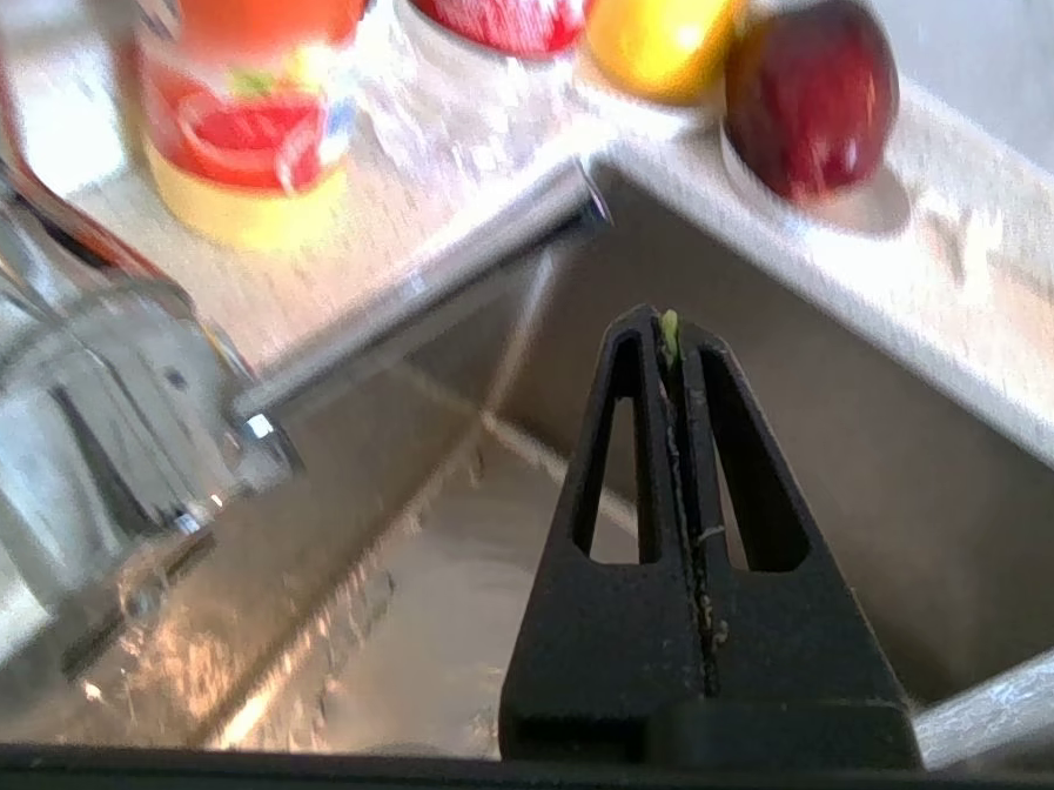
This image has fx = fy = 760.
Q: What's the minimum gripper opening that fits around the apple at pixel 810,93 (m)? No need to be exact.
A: 0.08 metres
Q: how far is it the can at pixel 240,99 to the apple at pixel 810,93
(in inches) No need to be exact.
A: 9 inches
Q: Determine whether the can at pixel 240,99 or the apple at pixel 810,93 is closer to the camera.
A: The can
